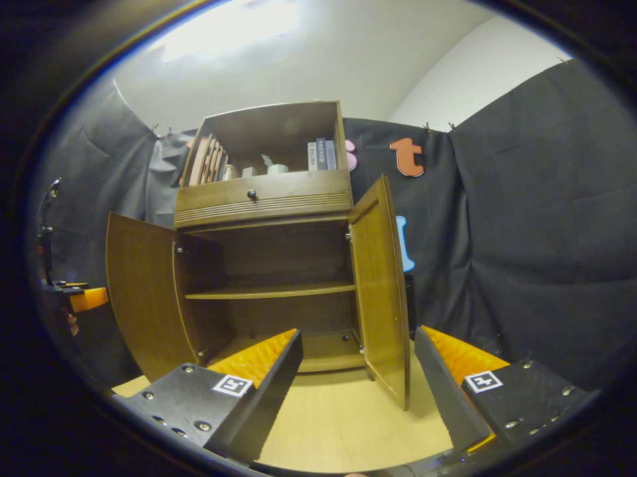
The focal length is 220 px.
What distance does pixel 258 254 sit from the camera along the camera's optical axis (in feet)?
3.000

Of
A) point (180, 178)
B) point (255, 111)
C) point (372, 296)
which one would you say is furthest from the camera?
point (180, 178)

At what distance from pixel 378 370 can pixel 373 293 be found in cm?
24.5

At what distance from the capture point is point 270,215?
0.577 meters

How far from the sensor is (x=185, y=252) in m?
0.603

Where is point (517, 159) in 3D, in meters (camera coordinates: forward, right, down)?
(0.607, 0.919, -0.455)

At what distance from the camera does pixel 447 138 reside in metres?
1.104

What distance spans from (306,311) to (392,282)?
690 mm

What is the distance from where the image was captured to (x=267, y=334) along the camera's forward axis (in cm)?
87.0

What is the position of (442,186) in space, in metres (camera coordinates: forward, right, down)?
(1.009, 0.683, -0.341)

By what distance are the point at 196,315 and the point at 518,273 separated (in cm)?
131.2

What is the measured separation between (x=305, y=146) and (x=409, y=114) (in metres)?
1.677

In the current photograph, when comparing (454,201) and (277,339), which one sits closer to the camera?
(277,339)

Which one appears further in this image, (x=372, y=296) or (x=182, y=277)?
(x=182, y=277)

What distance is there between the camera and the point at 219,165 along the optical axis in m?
0.931

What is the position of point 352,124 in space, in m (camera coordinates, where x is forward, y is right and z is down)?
(1.112, 0.171, -0.786)

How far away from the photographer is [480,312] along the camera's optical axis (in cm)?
83.6

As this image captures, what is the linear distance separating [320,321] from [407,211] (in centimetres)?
74.5

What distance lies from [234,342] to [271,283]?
348 mm

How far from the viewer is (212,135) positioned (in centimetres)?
81.0

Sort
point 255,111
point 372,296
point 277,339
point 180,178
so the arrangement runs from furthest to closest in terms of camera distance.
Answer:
point 180,178
point 255,111
point 372,296
point 277,339

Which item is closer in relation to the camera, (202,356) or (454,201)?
(202,356)

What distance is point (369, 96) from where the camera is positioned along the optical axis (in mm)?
2003
